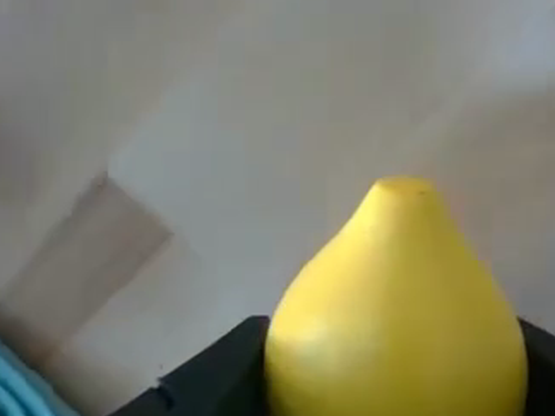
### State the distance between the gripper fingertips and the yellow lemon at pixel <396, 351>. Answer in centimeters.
3.1 centimetres

